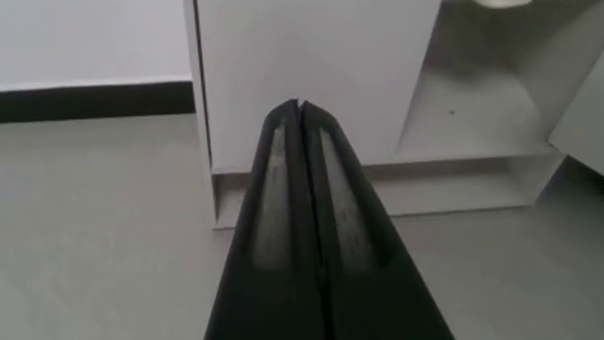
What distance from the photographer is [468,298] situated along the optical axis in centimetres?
79.2

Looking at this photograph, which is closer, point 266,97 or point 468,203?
point 266,97

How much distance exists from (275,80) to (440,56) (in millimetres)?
398

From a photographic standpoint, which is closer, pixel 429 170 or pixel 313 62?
pixel 313 62

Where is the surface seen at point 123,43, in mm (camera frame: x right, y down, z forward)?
(-315, -222, 815)

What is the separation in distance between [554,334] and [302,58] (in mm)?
566

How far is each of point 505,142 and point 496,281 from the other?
223 millimetres

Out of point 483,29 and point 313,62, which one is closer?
point 313,62

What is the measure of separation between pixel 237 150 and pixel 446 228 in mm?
407

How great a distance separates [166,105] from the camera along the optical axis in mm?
915

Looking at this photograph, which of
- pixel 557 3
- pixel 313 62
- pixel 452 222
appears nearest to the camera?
pixel 313 62

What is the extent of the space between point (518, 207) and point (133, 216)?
26.51 inches

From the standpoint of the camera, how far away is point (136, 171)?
33.50 inches

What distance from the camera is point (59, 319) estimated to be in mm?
694

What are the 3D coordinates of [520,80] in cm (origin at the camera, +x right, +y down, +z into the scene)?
(36.4, -15.2, 84.8)

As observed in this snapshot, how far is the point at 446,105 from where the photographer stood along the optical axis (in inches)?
31.75

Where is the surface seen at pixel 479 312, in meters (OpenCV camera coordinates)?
(0.266, 0.214, 0.780)

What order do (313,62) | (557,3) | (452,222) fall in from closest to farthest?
(313,62), (557,3), (452,222)

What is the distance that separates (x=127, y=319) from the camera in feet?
2.32

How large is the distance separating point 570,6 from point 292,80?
42.7 centimetres

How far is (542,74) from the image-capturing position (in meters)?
0.79

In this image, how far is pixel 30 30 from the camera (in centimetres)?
76.6

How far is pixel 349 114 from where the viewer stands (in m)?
0.65
